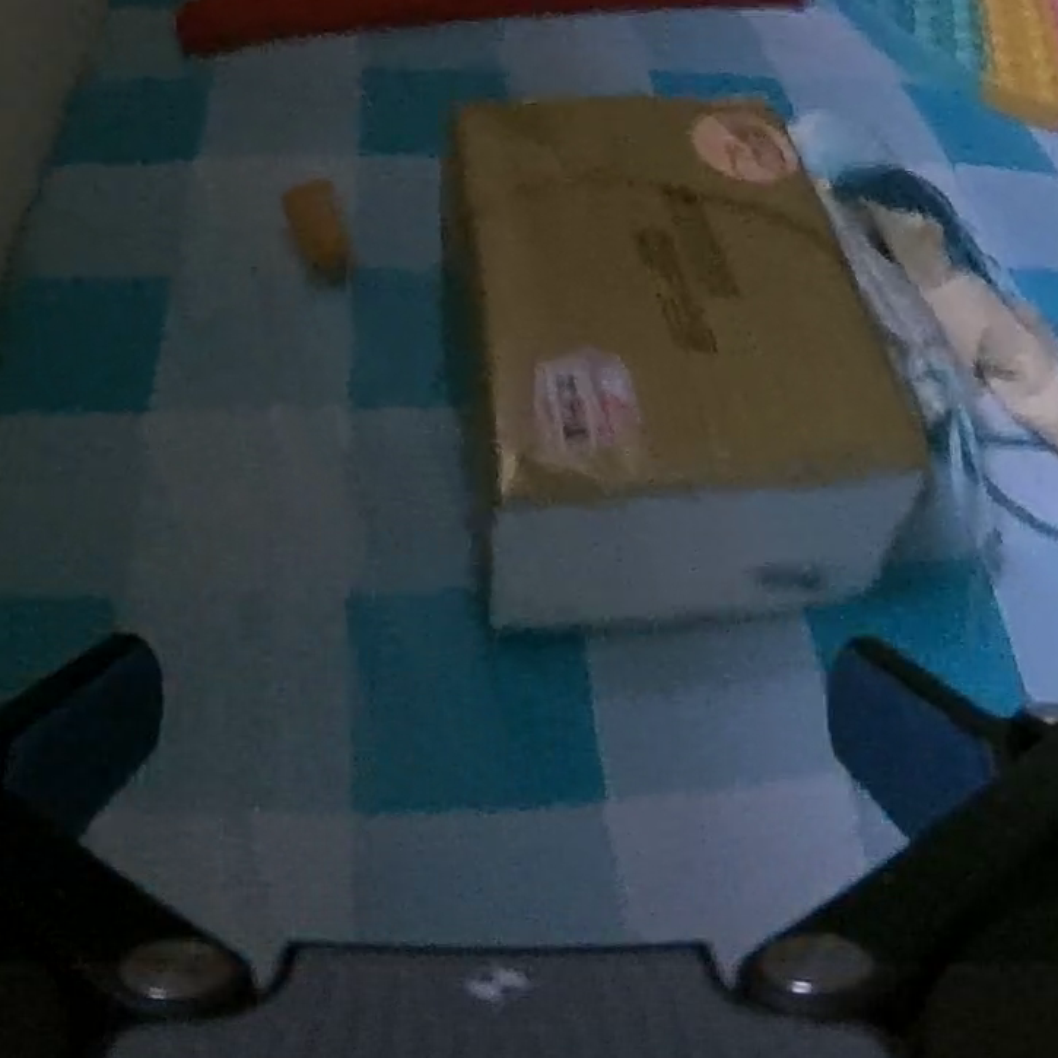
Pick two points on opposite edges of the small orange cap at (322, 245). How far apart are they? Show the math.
True size ≈ 3.2 cm
Edges: (303, 183), (334, 282)
Size in the image = sqrt((334 - 303)^2 + (282 - 183)^2) = 104 px
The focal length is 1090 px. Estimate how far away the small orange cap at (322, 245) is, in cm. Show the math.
Depth = focal length * true size / size in the image = 1090 * 3.2 / 104 = 33.5 cm
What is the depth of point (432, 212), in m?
0.343
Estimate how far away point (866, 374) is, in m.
0.226
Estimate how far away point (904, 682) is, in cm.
11.4
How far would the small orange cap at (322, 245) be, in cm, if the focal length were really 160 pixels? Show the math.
Depth = focal length * true size / size in the image = 160 * 3.2 / 104 = 4.9 cm
